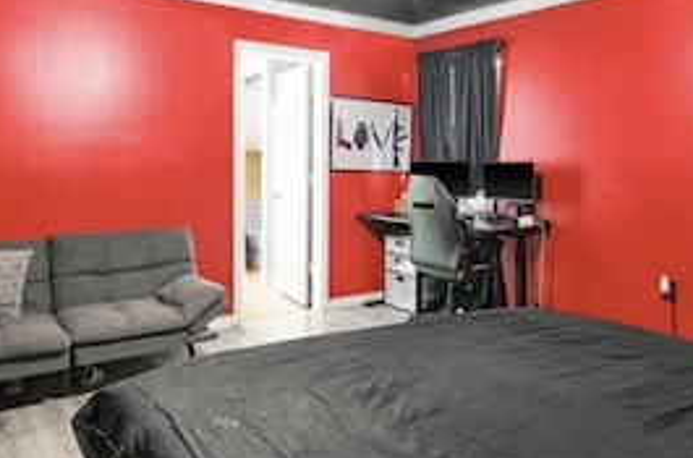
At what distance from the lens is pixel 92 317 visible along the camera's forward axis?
3281mm

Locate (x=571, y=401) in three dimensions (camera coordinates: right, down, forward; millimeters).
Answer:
(552, 417, 1603)

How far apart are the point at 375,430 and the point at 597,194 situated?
3.37 meters

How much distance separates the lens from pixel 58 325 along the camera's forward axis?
3.13 meters

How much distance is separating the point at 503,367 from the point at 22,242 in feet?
9.52

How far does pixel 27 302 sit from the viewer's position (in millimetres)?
3387

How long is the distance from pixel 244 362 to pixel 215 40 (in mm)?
3106

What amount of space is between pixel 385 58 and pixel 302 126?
999 millimetres

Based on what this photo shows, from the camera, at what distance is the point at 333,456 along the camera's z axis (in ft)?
4.30

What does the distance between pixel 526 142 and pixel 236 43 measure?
236 centimetres

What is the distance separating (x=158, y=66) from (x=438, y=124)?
8.20 feet

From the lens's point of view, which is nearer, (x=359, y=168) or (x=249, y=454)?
(x=249, y=454)

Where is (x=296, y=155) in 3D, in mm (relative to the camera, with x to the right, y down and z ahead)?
(-483, -701, 5384)

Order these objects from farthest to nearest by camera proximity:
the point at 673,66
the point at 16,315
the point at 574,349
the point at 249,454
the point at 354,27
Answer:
the point at 354,27 > the point at 673,66 > the point at 16,315 > the point at 574,349 > the point at 249,454

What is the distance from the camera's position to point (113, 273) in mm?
3702

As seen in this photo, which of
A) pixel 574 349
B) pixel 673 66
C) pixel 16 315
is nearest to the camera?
pixel 574 349

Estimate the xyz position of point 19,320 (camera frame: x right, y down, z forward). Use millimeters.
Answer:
(-1751, 465, 3135)

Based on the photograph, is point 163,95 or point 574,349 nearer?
point 574,349

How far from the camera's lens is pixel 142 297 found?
147 inches

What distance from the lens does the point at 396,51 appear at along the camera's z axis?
5.39 m

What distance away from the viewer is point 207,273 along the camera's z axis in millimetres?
4451

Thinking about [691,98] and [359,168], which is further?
[359,168]

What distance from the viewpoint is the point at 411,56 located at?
5513 mm
